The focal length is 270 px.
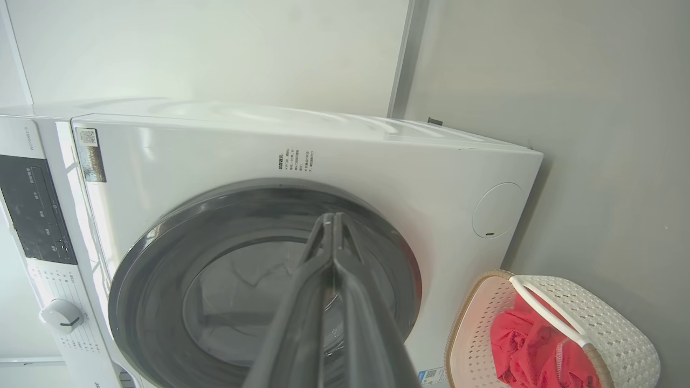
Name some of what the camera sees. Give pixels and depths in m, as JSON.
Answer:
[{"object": "basket", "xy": [609, 323], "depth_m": 0.326}]

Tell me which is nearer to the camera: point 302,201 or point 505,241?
point 302,201

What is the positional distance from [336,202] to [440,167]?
0.175m

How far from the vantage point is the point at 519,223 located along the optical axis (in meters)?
0.526

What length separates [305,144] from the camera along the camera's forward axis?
1.173 feet

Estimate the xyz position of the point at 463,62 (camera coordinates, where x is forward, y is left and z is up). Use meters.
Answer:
(0.695, -0.311, 0.403)

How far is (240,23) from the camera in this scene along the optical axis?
0.740 meters

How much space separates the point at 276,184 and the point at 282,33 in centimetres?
65.7

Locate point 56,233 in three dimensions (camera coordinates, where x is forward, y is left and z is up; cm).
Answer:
(38.4, 43.7, -2.8)

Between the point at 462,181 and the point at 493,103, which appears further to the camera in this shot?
the point at 493,103

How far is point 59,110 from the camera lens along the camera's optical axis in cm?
34.3

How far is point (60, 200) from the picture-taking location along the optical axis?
0.364 meters

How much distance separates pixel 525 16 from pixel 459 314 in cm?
59.8

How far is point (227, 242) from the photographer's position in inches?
14.92

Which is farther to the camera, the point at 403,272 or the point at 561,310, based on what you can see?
the point at 403,272

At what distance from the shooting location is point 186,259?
371mm

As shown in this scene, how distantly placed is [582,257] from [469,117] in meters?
0.411

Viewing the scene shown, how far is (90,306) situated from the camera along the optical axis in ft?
1.425
